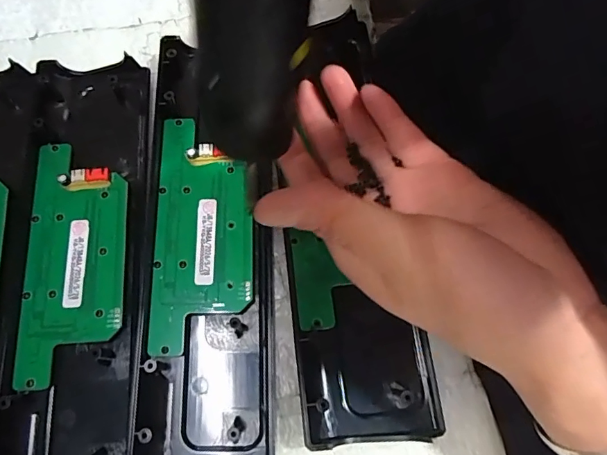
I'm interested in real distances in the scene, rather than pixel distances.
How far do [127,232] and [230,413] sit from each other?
0.11m

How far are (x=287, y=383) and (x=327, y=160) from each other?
0.388ft

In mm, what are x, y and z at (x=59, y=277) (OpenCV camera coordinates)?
(-134, 28, 238)

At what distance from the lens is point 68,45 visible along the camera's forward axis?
0.967 feet

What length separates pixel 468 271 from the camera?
156mm

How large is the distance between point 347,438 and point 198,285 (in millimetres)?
107

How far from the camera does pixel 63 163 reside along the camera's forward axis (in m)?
0.26

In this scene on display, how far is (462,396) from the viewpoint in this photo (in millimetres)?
246

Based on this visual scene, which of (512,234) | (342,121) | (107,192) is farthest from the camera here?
(107,192)

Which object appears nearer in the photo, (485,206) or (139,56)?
(485,206)

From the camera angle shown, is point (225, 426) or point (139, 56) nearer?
point (225, 426)

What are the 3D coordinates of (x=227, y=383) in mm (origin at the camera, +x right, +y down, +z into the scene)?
(-40, 81, 236)

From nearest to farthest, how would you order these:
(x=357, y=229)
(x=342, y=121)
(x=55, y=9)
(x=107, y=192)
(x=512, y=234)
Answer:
(x=357, y=229) < (x=512, y=234) < (x=342, y=121) < (x=107, y=192) < (x=55, y=9)

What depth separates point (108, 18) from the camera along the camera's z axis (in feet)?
0.98

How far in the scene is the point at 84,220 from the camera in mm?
248

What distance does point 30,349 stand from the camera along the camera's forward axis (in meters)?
0.23

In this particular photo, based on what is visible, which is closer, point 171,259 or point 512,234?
point 512,234

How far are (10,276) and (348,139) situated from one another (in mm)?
197

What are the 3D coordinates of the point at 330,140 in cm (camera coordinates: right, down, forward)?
(1.2, -4.2, 22.1)

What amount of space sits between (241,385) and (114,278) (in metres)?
0.09

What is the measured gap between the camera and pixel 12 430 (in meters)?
0.22

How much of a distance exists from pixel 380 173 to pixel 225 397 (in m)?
0.14

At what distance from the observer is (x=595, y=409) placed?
0.537 feet
